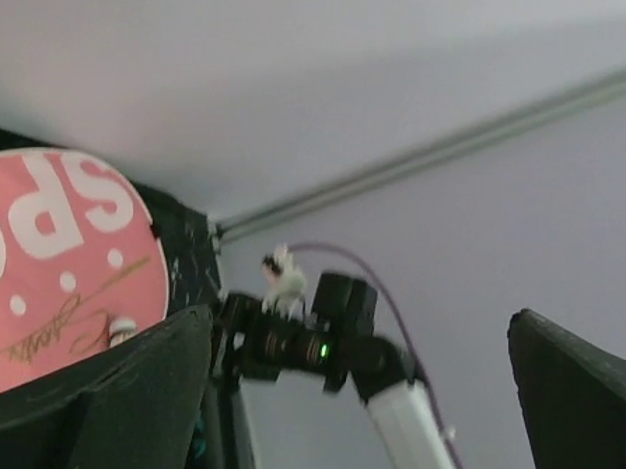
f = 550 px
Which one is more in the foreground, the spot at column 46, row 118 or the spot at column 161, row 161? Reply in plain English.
Looking at the spot at column 46, row 118 and the spot at column 161, row 161, what sits nearer the lens is the spot at column 46, row 118.

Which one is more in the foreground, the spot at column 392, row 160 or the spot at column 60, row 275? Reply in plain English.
Looking at the spot at column 392, row 160 and the spot at column 60, row 275, what sits nearer the lens is the spot at column 60, row 275.

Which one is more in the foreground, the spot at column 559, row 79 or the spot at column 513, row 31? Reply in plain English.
Looking at the spot at column 559, row 79 and the spot at column 513, row 31, what sits nearer the lens is the spot at column 513, row 31.

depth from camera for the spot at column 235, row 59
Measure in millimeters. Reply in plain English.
From where the picture was taken, the spot at column 235, row 59 is about 538 millimetres away.

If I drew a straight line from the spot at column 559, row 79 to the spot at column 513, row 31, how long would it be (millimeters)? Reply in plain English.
The straight-line distance between the spot at column 559, row 79 and the spot at column 513, row 31 is 159 millimetres.

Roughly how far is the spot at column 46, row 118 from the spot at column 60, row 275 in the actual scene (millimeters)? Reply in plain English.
The vector from the spot at column 46, row 118 to the spot at column 60, row 275 has a length of 159 millimetres.

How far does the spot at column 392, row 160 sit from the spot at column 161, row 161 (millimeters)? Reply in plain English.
The spot at column 161, row 161 and the spot at column 392, row 160 sit about 335 millimetres from each other.

